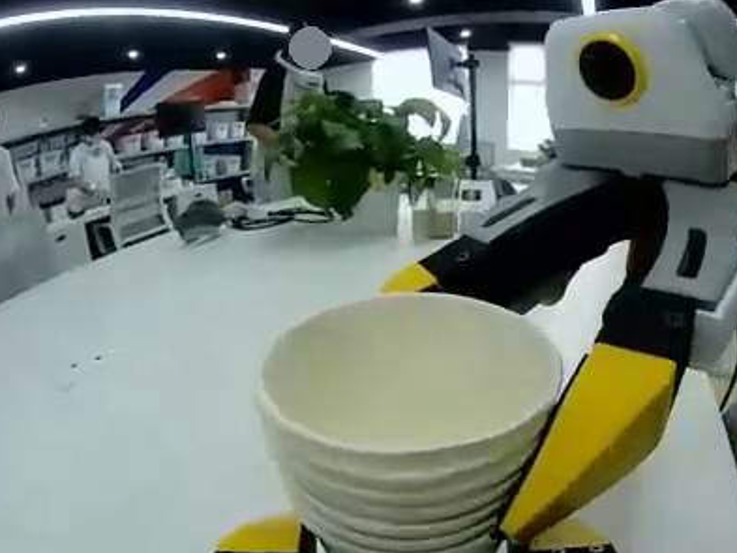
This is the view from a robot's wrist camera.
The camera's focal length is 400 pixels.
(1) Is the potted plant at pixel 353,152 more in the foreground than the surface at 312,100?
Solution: Yes
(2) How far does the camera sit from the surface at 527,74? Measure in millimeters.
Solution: ~4634 mm
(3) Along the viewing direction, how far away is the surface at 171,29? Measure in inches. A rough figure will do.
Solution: ~151 in
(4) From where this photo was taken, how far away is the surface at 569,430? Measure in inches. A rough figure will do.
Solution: ~3 in
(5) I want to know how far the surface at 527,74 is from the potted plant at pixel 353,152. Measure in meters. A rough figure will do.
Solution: ~5.20 m
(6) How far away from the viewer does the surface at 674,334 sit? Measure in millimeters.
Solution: ~70 mm
